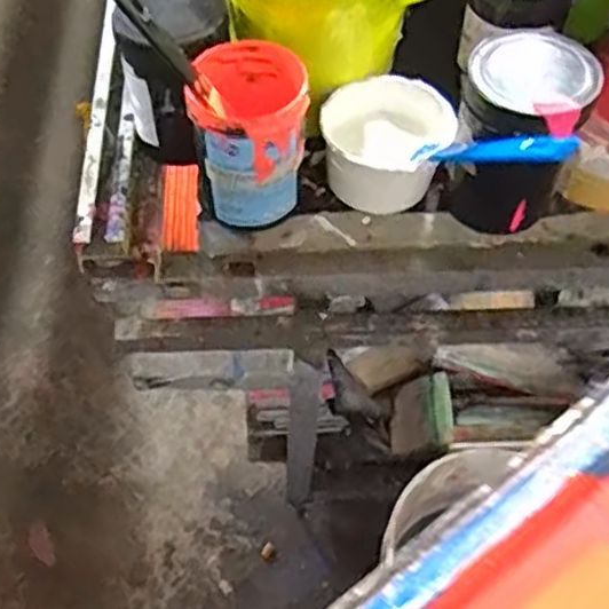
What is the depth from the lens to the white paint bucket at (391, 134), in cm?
78.1
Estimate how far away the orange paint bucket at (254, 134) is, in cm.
75.8
